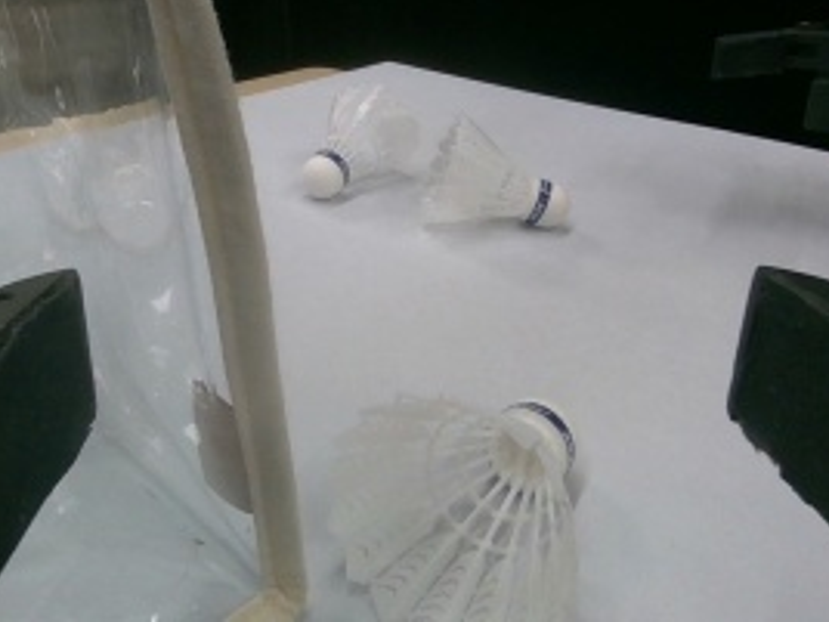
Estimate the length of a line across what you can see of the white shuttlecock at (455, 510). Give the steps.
Real size ≈ 7.4 cm
Endpoints: (332, 510), (570, 510)
Size in the image = 570 - 332 = 238 px
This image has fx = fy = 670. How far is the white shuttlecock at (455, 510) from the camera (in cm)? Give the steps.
Distance = focal length × real size / size in the image = 670 × 7.4 / 238 = 20.8 cm
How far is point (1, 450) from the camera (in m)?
0.066
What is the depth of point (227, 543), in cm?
18.9
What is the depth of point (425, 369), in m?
0.264
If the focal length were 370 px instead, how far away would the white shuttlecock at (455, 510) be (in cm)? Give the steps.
Distance = focal length × real size / size in the image = 370 × 7.4 / 238 = 11.5 cm
